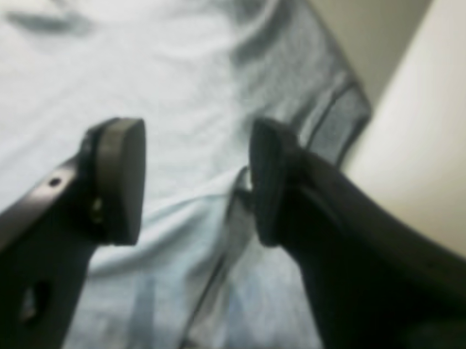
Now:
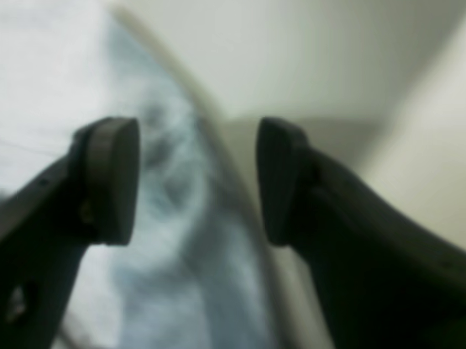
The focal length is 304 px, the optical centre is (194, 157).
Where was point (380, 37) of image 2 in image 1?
out of view
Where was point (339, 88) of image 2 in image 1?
[370, 6]
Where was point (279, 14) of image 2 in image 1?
out of view
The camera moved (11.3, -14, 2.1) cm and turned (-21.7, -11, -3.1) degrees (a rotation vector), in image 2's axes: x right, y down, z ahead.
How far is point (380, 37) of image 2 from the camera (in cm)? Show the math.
Same point in image 1: out of view, so can't triangulate
Depth ≈ 10.7 cm
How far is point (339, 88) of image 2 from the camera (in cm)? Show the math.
Same point in image 1: (370, 6)
Lens distortion: small
With the camera's turn undone = (370, 6) rotated by (21.7, 11, 3.1) degrees = (570, -219)
Parallax in y = -219 − 88 = -307 px
Pixels from centre = -219 − 157 = -376 px
Depth = (focal length × move down − pixels from centre × move ahead) / parallax = (304 × (-14) − (-376) × 2.1) / (-307) = (-4256 − (-789.6)) / (-307) = -3466.4 / (-307) = 11.3 cm
